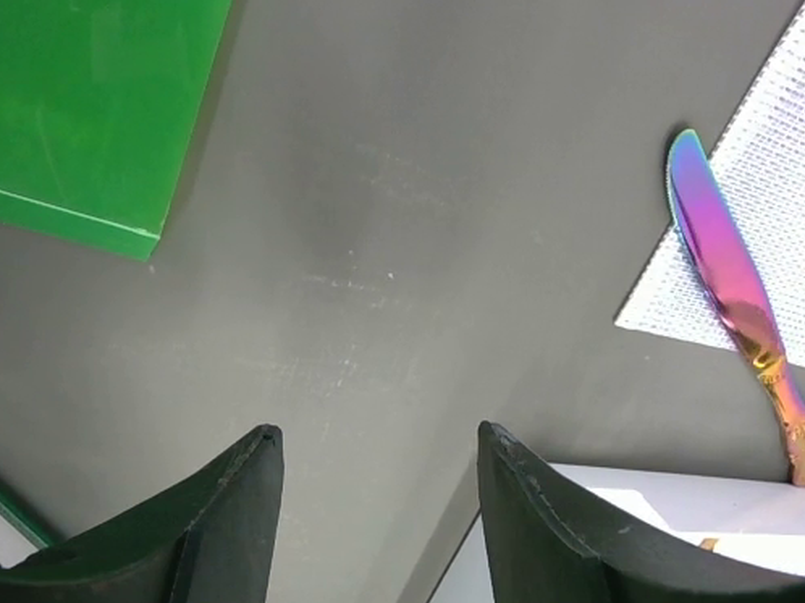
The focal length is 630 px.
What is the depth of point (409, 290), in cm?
18.7
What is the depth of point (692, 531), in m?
0.240
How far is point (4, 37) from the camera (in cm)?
12.4
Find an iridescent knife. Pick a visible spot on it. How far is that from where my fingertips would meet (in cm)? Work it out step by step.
Where the fingertips would meet: at (377, 438), depth ≈ 14.9 cm
Iridescent knife: at (723, 262), depth ≈ 21.3 cm
Forward = object depth − fingertip depth = 21.3 − 14.9 = 6.4 cm
Right of the fingertips ≈ 11.8 cm
Down from the fingertips ≈ -5.1 cm
Distance = √(forward² + right² + down²) = √(6.4² + 11.8² + (-5.1)²) = 14.4 cm
